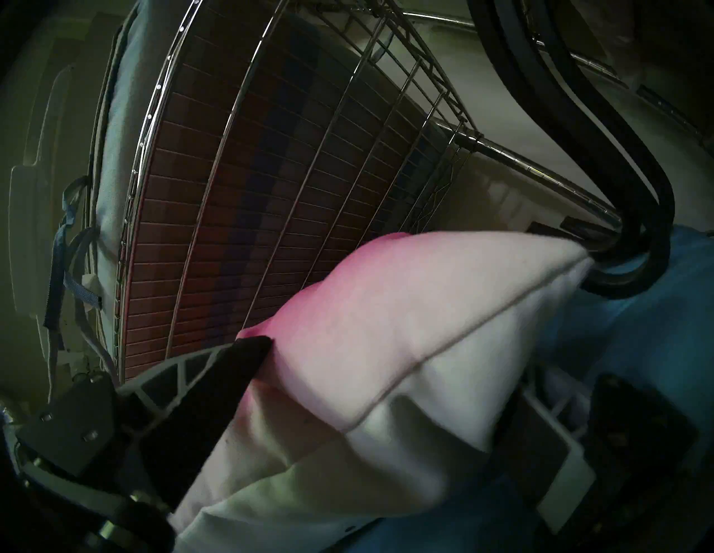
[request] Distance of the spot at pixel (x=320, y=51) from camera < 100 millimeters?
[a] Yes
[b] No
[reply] b
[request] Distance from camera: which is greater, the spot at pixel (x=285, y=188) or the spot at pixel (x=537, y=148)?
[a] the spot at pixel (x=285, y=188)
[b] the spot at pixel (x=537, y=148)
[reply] b
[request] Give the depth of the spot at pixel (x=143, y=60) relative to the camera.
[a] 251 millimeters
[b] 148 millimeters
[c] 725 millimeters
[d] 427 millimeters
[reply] b
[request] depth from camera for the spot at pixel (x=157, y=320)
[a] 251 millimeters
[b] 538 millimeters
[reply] a
